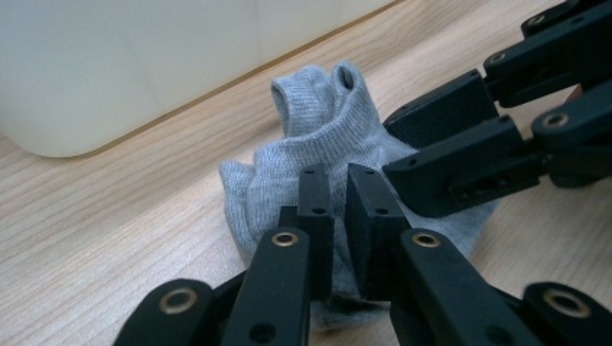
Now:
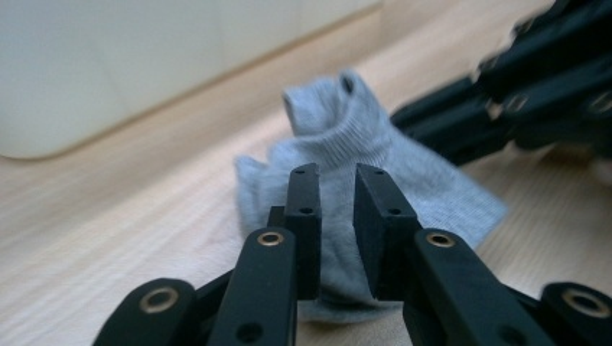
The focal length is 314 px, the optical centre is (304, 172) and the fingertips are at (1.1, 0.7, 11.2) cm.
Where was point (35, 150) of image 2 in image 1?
[69, 149]
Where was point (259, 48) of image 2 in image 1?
[296, 36]
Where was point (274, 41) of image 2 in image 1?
[313, 28]
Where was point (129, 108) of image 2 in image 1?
[162, 104]
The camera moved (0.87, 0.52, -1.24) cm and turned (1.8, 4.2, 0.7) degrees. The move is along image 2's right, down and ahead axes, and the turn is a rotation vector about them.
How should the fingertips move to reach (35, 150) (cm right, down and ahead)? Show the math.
Match in image 1: (69, 149)
Lens distortion: small
Without the rotation = (69, 149) rotated by (-1.8, -4.2, -0.7) degrees = (31, 161)
Parallax in y = 161 - 150 = 11 px
Pixels from centre = 161 - 172 = -11 px
Depth = (focal length * move down - pixels from centre * move ahead) / parallax = (314 * 0.52 - (-11) * (-1.24)) / 11 = (163.28 - 13.64) / 11 = 149.64 / 11 = 13.6 cm
Right of the camera = (x - centre x) * depth / focal length = (35 - 304) * 13.6 / 314 = -11.7 cm
Down from the camera = (y - centre y) * depth / focal length = (150 - 172) * 13.6 / 314 = -1.0 cm
Offset = (right, down, depth) - fingertips = (-11.7, -1.0, 13.6) - (1.1, 0.7, 11.2) = (-12.8, -1.7, 2.4) cm
Between the fingers? no
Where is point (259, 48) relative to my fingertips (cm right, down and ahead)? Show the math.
Match in image 1: (296, 36)
Lens distortion: small
Without the rotation = (296, 36) rotated by (-1.8, -4.2, -0.7) degrees = (272, 47)
Parallax in x = 272 - 259 = 13 px
Pixels from centre = 272 - 304 = -32 px
Depth = (focal length * move right - pixels from centre * move ahead) / parallax = (314 * 0.87 - (-32) * (-1.24)) / 13 = (273.18 - 39.68) / 13 = 233.5 / 13 = 18.0 cm
Right of the camera = (x - centre x) * depth / focal length = (259 - 304) * 18.0 / 314 = -2.6 cm
Down from the camera = (y - centre y) * depth / focal length = (48 - 172) * 18.0 / 314 = -7.1 cm
Offset = (right, down, depth) - fingertips = (-2.6, -7.1, 18.0) - (1.1, 0.7, 11.2) = (-3.7, -7.8, 6.8) cm
Between the fingers? no
